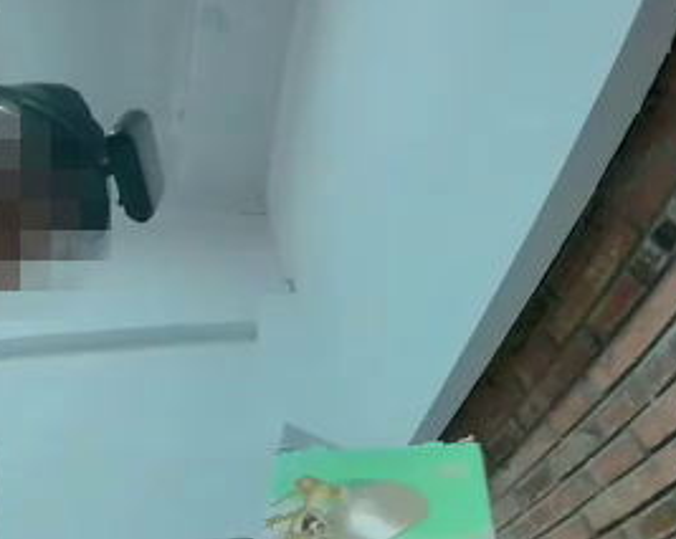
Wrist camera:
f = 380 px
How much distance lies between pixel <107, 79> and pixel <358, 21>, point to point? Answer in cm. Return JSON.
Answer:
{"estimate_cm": 136.0}
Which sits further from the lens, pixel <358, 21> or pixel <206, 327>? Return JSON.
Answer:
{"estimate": "pixel <206, 327>"}
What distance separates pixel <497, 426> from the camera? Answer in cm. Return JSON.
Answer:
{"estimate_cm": 72.8}
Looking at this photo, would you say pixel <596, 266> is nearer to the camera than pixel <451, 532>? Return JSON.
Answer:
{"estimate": false}
